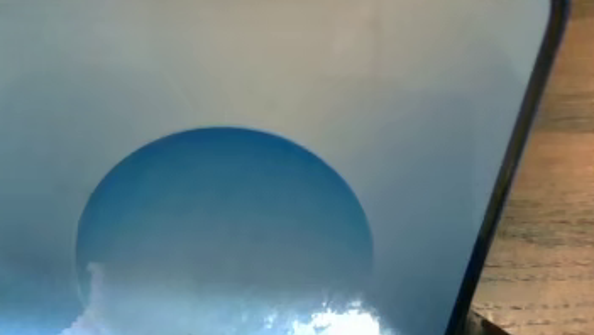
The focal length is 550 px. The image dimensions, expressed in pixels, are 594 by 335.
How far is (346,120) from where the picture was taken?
0.077 metres

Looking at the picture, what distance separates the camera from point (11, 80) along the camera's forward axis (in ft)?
0.225

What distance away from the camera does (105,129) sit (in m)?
0.073

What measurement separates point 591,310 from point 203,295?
68mm

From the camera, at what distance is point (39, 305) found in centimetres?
8.3

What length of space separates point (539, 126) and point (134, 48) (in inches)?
2.43

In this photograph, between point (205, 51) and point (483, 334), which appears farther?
point (483, 334)

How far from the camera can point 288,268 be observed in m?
0.085

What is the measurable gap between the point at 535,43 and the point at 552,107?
1.5cm

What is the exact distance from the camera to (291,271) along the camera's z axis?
8.5 cm

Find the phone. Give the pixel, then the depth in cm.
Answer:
[247,95], 7.4 cm

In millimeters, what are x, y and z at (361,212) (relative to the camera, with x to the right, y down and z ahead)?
(9, 6, 83)

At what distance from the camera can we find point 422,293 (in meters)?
0.090

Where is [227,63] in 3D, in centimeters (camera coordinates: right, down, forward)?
(-0.9, -1.4, 7.2)

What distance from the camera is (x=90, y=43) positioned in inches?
2.69

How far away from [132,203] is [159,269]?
1.2cm
